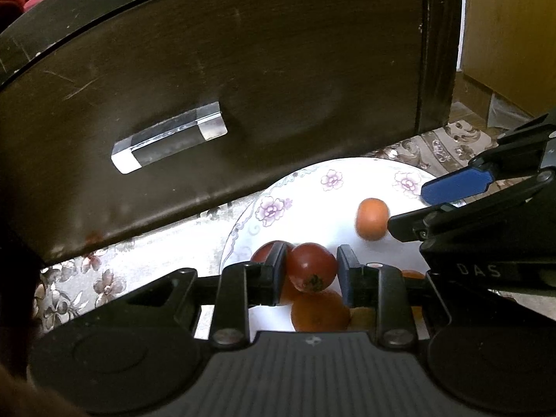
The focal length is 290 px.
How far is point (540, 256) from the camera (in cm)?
5.9
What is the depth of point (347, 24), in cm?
19.0
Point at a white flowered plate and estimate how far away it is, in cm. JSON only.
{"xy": [313, 203], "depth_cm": 23.3}
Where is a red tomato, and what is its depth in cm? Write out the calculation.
Position in the image: (310, 265)
Edge pixels: (312, 243), (312, 292)
Size in the image = 292 - 243 = 49 px
Real size ≈ 2.5 cm
Distance from the camera = focal length * real size / size in the image = 290 * 2.5 / 49 = 14.8 cm
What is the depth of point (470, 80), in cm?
73.0
